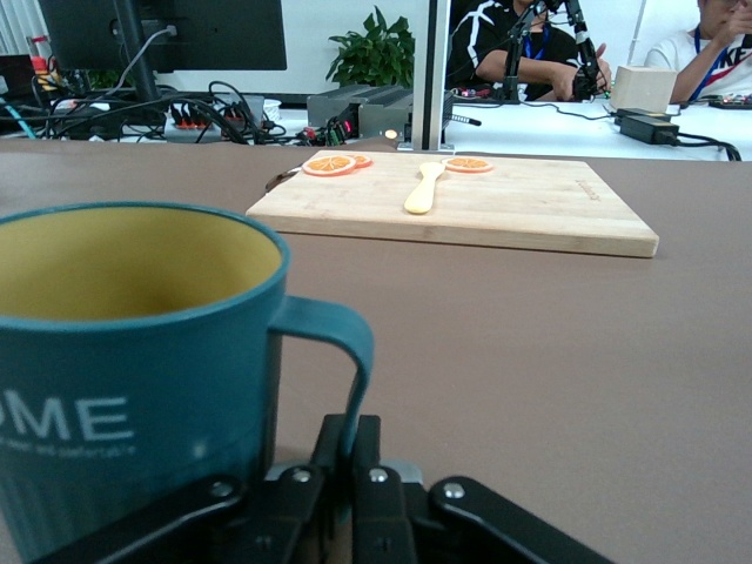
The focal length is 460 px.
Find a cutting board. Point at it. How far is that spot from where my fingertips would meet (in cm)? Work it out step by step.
Where the fingertips would meet: pixel (351, 459), depth: about 16.4 cm
Cutting board: pixel (542, 205), depth: about 40.5 cm
Ahead = object depth - fingertip depth = 40.5 - 16.4 = 24.1 cm
Right of the fingertips: about 15.5 cm
Down from the fingertips: about -13.5 cm
Straight-line distance = sqrt(ahead^2 + right^2 + down^2) = sqrt(24.1^2 + 15.5^2 + (-13.5)^2) = 31.7 cm
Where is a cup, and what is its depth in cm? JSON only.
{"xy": [129, 398], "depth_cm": 8.9}
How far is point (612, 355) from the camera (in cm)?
24.2
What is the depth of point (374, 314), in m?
0.28
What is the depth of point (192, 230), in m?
0.14
